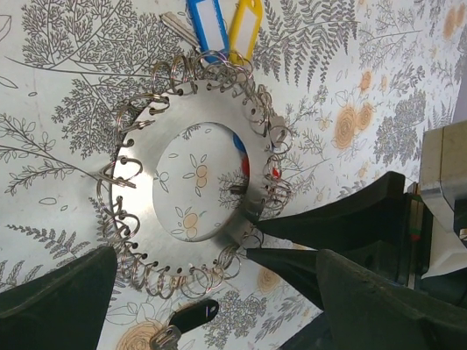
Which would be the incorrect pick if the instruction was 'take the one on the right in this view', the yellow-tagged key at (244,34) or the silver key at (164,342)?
the silver key
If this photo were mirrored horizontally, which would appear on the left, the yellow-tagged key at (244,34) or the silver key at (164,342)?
the yellow-tagged key
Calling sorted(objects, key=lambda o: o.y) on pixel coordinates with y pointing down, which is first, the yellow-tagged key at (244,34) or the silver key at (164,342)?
the yellow-tagged key
